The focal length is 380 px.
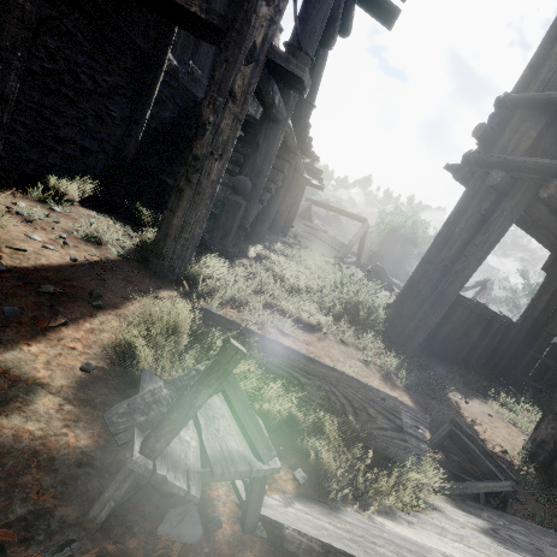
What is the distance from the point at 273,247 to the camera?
1013 centimetres

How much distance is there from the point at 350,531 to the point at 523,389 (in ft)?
23.9

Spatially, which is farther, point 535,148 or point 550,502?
point 535,148

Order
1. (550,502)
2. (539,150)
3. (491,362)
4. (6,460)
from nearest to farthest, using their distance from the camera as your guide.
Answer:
(6,460) → (550,502) → (539,150) → (491,362)

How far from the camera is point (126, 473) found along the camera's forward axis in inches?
49.9

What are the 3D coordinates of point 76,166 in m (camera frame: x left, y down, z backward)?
(2.73, -1.51, -5.47)

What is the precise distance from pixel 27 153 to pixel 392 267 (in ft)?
125

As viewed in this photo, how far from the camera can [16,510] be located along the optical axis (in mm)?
1245

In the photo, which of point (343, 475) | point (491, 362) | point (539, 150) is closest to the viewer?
point (343, 475)

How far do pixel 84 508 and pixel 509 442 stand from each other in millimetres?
4226

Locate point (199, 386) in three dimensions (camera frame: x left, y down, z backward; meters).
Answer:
(0.25, 0.35, -1.23)

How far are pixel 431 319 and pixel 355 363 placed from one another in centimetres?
169

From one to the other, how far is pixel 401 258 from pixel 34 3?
38.5 m

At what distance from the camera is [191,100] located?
26.1 ft

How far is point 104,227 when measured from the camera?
4.27 meters

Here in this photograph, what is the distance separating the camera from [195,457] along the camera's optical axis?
4.80ft

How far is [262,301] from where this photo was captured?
14.6ft

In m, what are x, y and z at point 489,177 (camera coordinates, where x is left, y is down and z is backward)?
(-2.88, -1.37, -5.15)

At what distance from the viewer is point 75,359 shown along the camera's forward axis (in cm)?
211

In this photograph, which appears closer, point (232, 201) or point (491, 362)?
point (232, 201)

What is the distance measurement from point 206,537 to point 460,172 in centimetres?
564

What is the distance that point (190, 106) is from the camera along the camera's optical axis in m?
7.98

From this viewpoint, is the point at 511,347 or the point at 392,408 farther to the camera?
the point at 511,347
